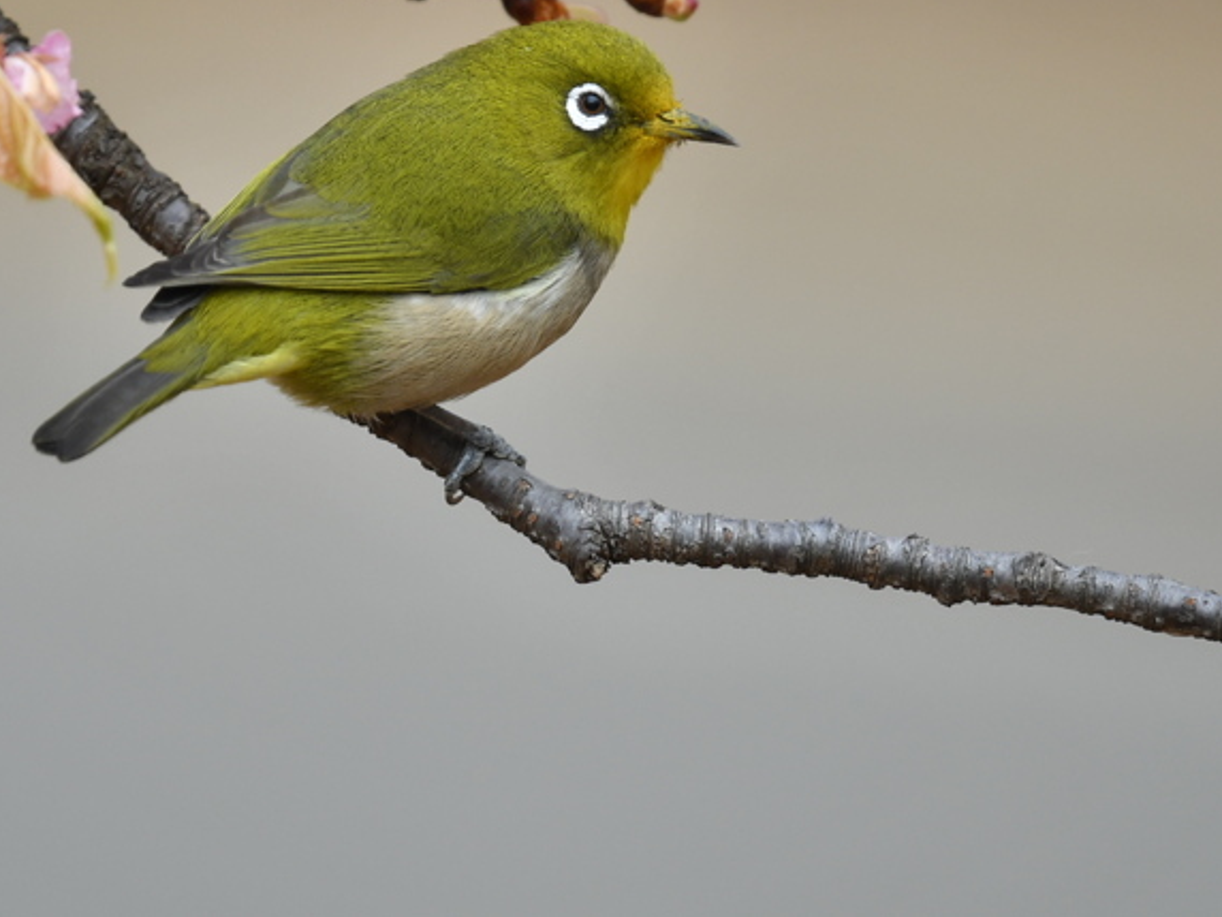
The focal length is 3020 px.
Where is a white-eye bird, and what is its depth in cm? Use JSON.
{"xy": [413, 240], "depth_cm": 42.5}
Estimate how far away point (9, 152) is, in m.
0.260
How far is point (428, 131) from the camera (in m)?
0.438
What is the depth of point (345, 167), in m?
0.430
